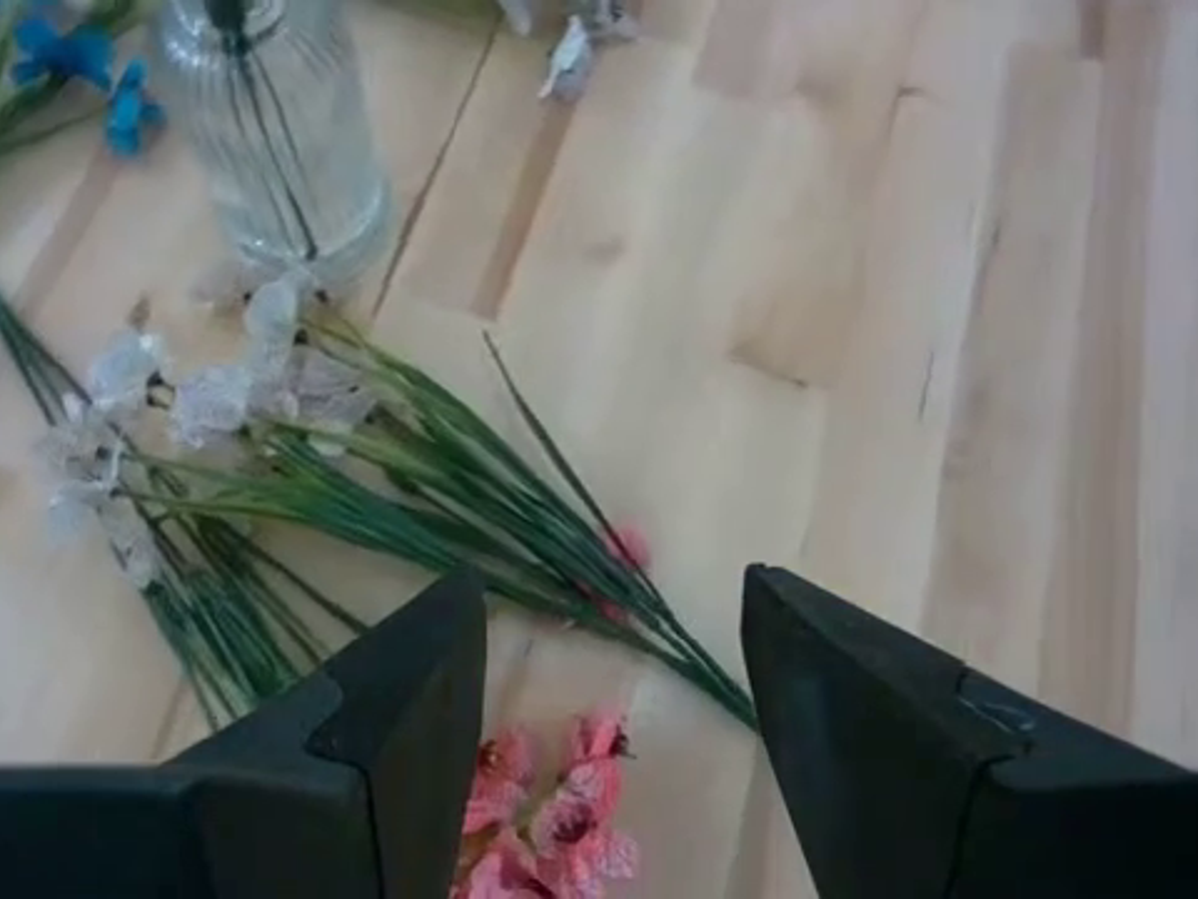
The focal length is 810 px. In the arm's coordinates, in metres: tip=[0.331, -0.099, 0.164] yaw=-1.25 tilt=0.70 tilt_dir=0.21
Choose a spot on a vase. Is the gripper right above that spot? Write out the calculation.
Vase: at (263, 91)
Where the gripper would land: (531, 686)
Error right in the image ≈ -0.084 m
Error up in the image ≈ 0.159 m
Image right, in the arm's axes = (cos(yaw), sin(yaw)) = (cos(-1.25), sin(-1.25)) = (0.315, -0.949)
Image up, in the arm's axes = (-sin(yaw), cos(yaw)) = (0.949, 0.315)
Move = error right × image right + error up × image up = -0.084 × (0.315, -0.949) + 0.159 × (0.949, 0.315) = (0.124, 0.130) m
Target = tip + move = (0.331, -0.099) + (0.124, 0.130) = (0.455, 0.031) m
Length of the move = √(0.124² + 0.130²) = 0.180 m
Lined up (within 0.02 m)? 0.180 ≥ 0.02, so no
